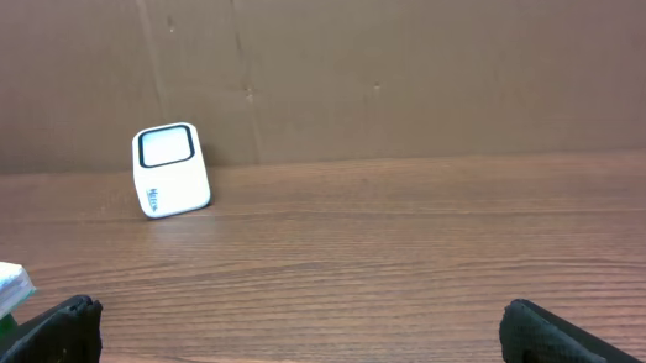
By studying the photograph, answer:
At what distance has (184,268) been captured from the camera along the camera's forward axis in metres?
0.422

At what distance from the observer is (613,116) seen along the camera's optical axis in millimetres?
566

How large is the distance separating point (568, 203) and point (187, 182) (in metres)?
0.462

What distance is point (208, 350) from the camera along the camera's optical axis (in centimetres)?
32.3

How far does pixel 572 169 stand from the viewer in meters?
0.545

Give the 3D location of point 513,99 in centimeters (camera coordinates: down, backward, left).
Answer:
(-11.6, -56.9, -26.8)

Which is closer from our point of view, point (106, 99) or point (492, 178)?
point (492, 178)

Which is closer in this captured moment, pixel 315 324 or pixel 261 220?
pixel 315 324

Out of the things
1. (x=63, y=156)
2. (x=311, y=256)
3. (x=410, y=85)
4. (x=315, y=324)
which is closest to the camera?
(x=315, y=324)

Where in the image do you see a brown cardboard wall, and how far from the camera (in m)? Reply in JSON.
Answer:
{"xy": [437, 51], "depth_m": 0.549}

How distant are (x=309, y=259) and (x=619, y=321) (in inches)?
10.41

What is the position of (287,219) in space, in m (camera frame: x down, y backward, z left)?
(0.046, -0.492, 0.044)

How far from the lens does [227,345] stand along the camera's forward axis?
1.072ft

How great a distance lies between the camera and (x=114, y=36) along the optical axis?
586mm

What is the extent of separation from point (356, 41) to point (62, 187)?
1.729 ft

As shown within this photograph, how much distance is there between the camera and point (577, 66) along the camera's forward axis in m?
0.540

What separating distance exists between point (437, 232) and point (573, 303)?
140mm

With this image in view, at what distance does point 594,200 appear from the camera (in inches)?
18.54
